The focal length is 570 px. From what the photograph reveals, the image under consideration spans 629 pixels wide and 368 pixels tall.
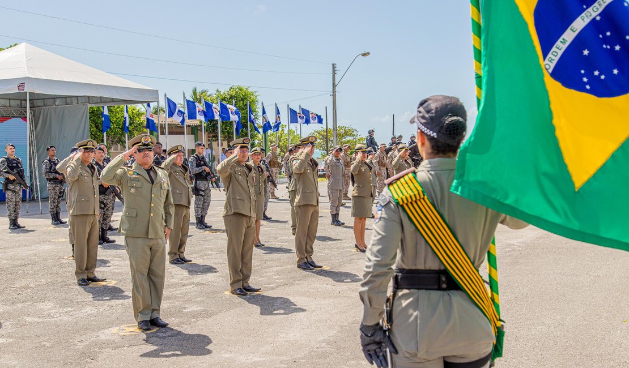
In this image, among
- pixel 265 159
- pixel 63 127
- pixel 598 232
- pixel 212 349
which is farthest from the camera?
pixel 63 127

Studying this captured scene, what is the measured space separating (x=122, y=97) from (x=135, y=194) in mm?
15531

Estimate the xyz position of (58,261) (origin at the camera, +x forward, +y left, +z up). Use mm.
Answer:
(9898, 4478, -1361)

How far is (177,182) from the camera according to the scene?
11.0 metres

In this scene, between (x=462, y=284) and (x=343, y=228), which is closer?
(x=462, y=284)

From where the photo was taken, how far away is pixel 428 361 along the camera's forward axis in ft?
8.79

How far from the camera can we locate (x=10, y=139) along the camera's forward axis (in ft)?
73.3

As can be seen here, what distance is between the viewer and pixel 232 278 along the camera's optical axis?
7.59 metres

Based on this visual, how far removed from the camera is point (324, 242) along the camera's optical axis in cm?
1172

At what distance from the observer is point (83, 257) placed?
8.25 metres

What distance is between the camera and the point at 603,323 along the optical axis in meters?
5.87

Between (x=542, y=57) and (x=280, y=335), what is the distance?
4.10 meters

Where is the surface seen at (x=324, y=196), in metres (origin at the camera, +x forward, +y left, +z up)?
(24.28, -0.45, -0.52)

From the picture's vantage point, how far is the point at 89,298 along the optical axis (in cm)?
747

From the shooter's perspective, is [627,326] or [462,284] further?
[627,326]

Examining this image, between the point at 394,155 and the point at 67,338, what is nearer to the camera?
the point at 67,338

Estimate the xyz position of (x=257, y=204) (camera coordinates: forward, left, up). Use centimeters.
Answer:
(1162, 117, -41)

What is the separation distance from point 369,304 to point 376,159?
59.9 feet

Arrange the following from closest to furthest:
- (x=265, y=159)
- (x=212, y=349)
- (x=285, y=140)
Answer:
1. (x=212, y=349)
2. (x=265, y=159)
3. (x=285, y=140)

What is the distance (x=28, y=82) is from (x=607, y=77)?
1866cm

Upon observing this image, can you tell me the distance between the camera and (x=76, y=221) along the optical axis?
27.8ft

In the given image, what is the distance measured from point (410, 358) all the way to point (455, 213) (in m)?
0.72

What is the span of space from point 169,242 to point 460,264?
807 centimetres
